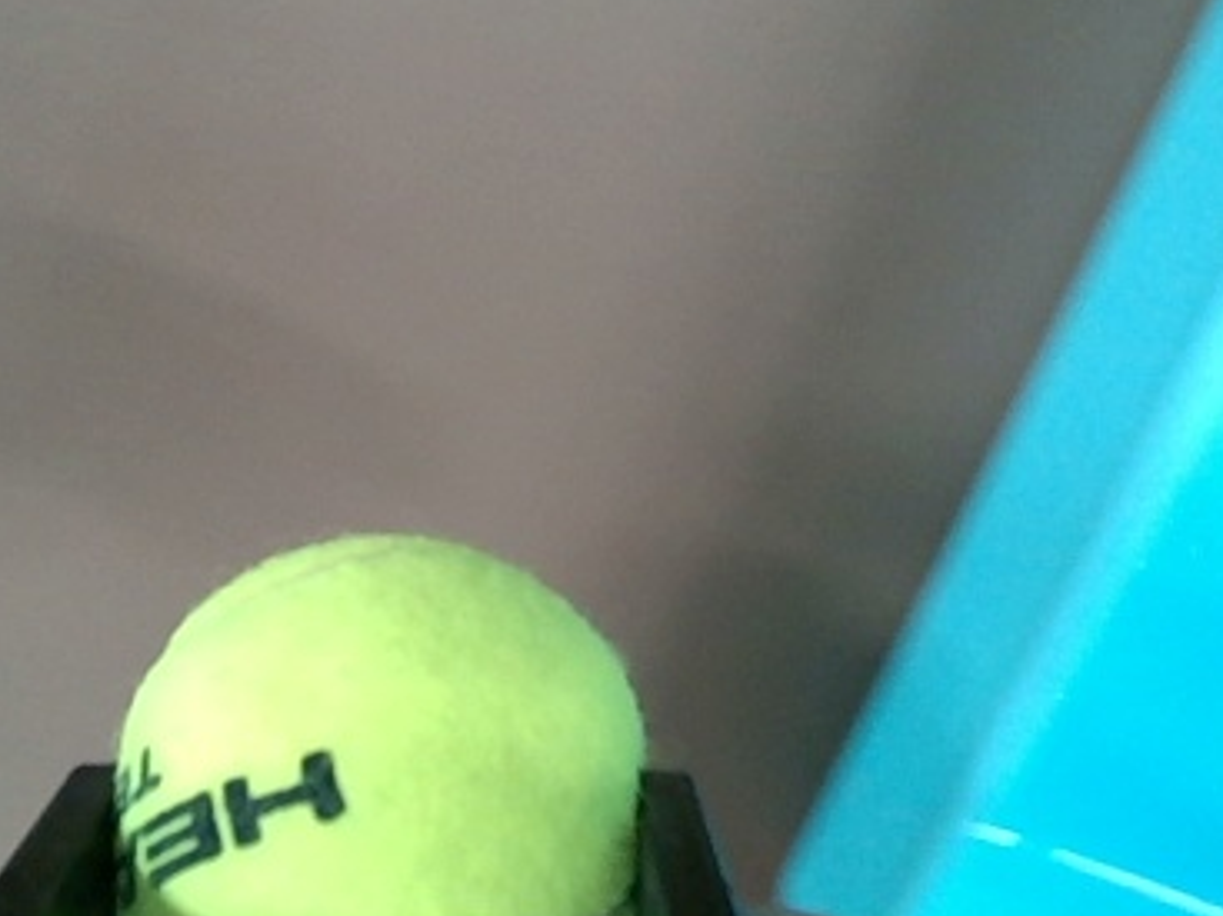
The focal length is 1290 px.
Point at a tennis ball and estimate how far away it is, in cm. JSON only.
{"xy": [381, 751], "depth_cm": 12.9}
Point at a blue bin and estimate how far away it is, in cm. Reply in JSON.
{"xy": [1188, 757], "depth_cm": 30.1}
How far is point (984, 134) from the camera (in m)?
0.270
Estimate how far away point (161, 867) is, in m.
0.131
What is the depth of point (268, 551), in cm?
32.5
